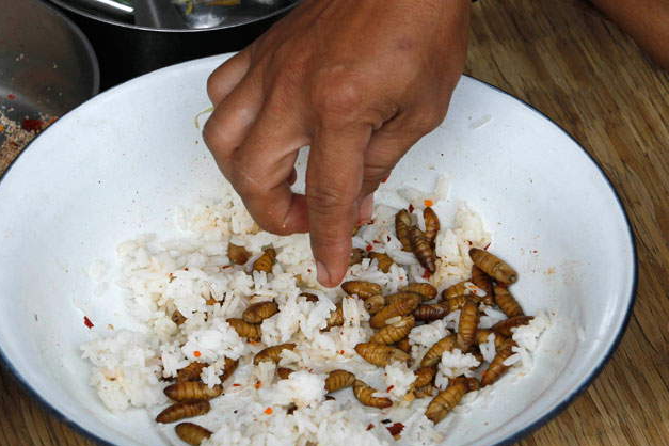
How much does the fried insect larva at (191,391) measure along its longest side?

around 2.5 cm

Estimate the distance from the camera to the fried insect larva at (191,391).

around 62.5 cm

